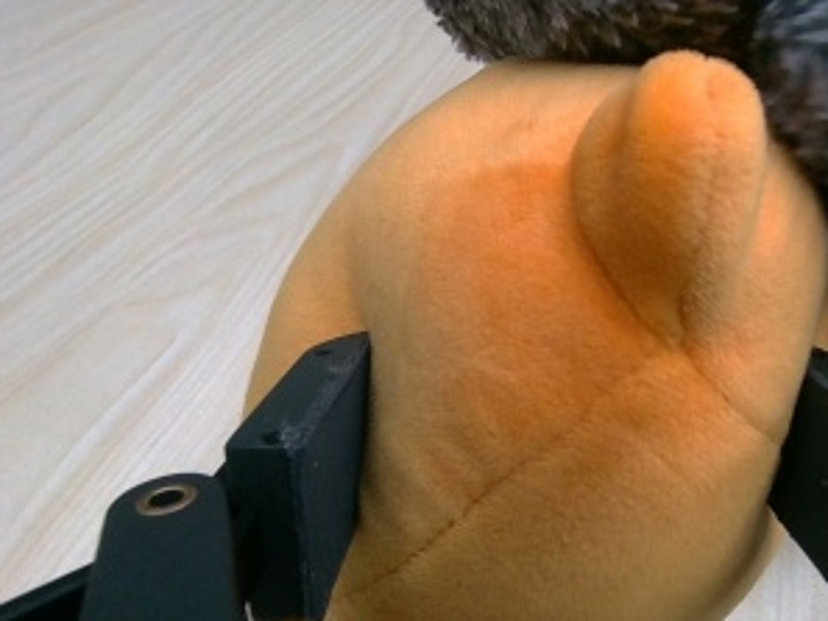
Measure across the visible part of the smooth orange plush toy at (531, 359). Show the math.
Real size ≈ 8.4 cm
Edge pixels: (260, 359), (807, 359)
Size in the image = 807 − 260 = 547 px
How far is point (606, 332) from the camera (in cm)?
7.0
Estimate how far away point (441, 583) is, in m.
0.077
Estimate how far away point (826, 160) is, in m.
0.081
